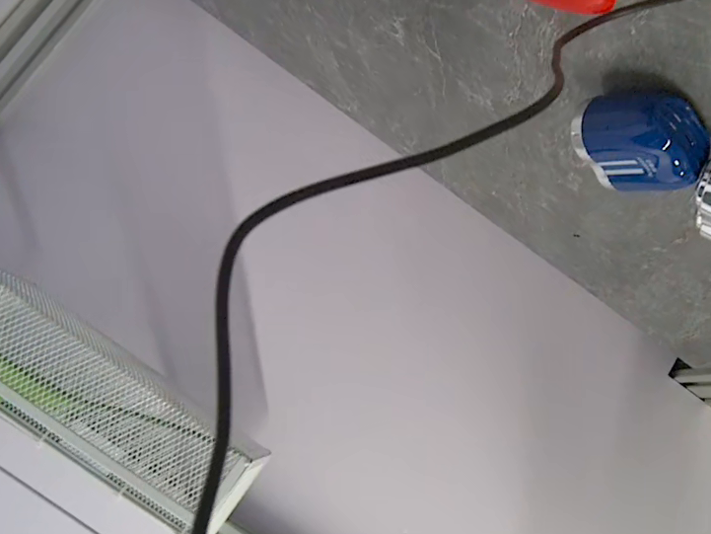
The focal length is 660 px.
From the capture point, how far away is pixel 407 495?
0.682m

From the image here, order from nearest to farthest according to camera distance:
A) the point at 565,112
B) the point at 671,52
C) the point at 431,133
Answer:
the point at 671,52 < the point at 565,112 < the point at 431,133

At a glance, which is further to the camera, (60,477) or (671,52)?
(60,477)

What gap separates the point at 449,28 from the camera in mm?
417

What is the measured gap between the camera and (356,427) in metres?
0.694

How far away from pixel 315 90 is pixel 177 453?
1.115 feet

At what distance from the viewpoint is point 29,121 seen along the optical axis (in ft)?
2.437

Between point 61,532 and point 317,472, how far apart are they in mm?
235

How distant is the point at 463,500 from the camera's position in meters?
0.680

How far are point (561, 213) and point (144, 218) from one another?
423 millimetres

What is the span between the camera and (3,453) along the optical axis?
0.685 meters

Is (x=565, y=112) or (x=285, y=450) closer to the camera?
(x=565, y=112)

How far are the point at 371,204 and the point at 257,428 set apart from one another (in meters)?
0.245

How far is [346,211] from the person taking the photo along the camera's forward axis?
2.377 ft

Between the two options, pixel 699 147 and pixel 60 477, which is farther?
pixel 60 477

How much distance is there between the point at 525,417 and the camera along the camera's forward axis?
69.0 cm

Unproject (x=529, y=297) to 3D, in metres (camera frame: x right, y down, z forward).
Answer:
(0.195, 0.031, 0.707)

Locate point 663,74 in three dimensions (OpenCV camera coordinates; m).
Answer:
(0.154, -0.090, 0.314)

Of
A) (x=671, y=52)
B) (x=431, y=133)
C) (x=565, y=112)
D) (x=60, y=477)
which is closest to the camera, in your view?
(x=671, y=52)

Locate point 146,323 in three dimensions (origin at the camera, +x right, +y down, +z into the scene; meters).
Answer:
(-0.198, 0.055, 0.714)

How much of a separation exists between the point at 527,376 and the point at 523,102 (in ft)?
1.145

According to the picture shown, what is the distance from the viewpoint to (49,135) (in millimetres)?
740

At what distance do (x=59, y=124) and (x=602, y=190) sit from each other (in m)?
0.546
